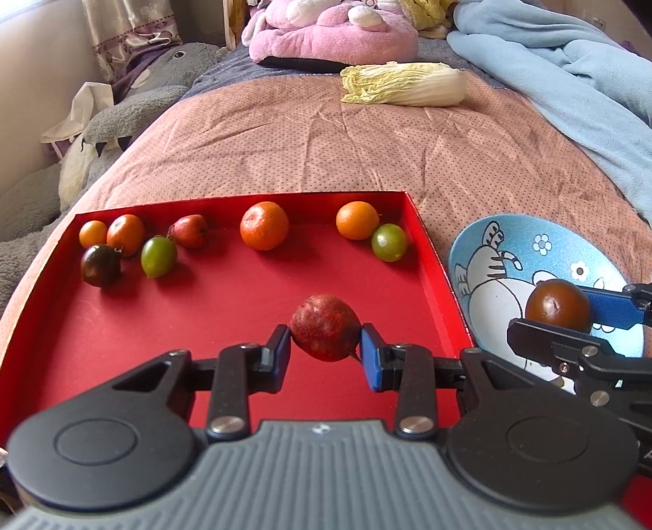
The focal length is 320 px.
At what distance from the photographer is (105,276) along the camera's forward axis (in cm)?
22.3

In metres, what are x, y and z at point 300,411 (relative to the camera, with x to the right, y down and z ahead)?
(-0.016, 0.091, 0.187)

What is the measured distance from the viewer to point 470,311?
236 millimetres

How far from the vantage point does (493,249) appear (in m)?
0.281

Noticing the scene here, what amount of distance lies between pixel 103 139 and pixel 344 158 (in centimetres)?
71.3

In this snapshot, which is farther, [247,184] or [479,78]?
[479,78]

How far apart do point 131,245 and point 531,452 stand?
299mm

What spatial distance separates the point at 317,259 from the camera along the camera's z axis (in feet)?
0.876

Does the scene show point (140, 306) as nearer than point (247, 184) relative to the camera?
Yes

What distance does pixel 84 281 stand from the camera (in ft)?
0.716

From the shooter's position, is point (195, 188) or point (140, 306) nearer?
point (140, 306)

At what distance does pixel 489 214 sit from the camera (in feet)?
1.021

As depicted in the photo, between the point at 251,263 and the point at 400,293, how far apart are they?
0.401 feet

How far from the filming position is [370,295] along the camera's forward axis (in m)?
0.245

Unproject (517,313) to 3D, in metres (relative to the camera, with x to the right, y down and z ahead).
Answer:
(0.161, 0.042, 0.236)

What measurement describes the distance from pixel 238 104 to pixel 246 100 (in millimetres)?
18

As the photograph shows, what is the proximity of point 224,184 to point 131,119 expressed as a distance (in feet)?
1.988

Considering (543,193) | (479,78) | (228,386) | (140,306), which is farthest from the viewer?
(479,78)

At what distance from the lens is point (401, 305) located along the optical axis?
0.784ft

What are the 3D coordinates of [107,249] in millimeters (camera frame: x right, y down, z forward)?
(-184, -12, 227)

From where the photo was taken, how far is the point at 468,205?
32.0 cm

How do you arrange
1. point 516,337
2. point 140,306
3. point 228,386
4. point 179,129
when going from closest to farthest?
1. point 228,386
2. point 516,337
3. point 140,306
4. point 179,129

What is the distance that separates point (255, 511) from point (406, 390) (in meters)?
0.052
